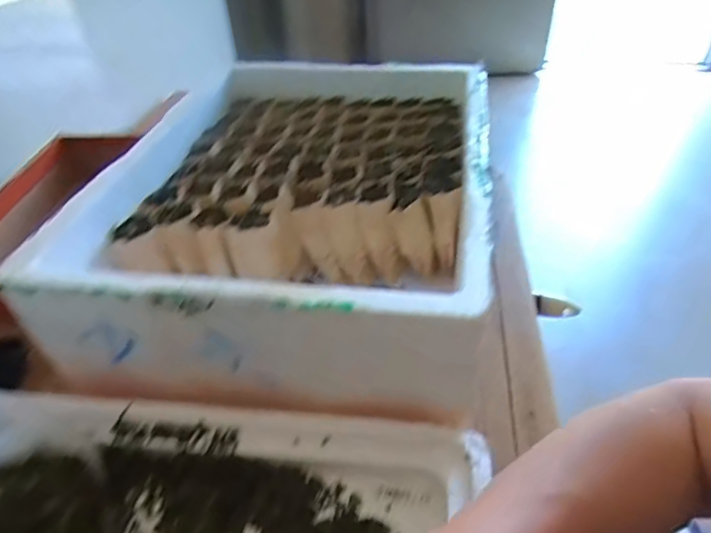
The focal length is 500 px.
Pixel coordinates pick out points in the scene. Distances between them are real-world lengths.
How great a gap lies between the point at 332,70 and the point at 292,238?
30.0cm

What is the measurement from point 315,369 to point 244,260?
13.5 cm

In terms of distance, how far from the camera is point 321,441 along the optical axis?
39.3 centimetres

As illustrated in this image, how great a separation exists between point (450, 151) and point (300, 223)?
187mm

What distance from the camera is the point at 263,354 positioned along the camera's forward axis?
1.383 ft

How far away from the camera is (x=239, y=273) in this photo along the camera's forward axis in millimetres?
499

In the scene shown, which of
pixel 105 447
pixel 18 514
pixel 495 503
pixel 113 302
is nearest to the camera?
pixel 495 503

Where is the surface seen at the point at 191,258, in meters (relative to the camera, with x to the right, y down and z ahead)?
(-0.157, -0.008, 0.490)

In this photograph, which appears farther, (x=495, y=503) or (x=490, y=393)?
(x=490, y=393)

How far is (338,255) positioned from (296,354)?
138 mm

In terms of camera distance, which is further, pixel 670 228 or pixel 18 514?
pixel 670 228

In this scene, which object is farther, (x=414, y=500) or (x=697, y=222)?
(x=697, y=222)

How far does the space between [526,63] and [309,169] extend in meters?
2.398

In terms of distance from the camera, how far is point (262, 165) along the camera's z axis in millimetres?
561

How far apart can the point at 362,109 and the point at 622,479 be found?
53.9 cm

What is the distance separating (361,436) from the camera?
390 mm

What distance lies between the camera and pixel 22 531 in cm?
31.4

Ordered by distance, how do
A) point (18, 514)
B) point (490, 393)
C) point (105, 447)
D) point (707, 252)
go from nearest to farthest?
point (18, 514) → point (105, 447) → point (490, 393) → point (707, 252)

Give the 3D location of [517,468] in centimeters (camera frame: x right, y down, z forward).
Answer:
(8.2, 10.2, 25.2)

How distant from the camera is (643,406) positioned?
0.260m

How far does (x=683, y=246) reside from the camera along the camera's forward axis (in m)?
1.565

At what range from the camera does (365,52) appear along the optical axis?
258.0 cm

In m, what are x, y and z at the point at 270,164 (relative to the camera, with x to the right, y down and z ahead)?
(-0.093, -0.113, 0.558)
